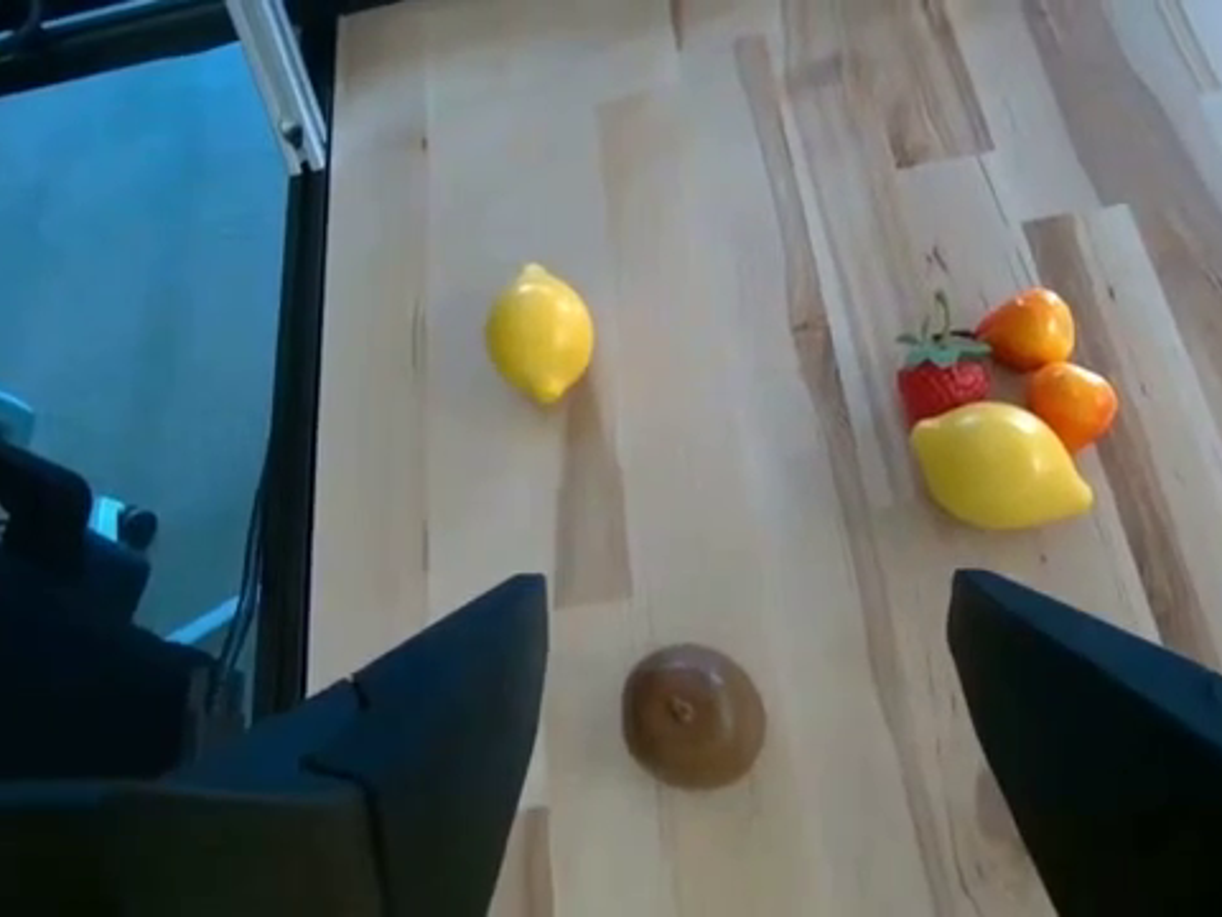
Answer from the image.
Mirror the photo across its vertical centre line. From the strawberry at (943, 383), which way is the brown rounded fruit at (696, 714) now, left or right?
[1] right
[2] left
-> 1
If the camera photo were rotated 360 degrees, which side of the strawberry at (943, 383) would the brown rounded fruit at (696, 714) appear on: left or right?
[1] right
[2] left
-> 2
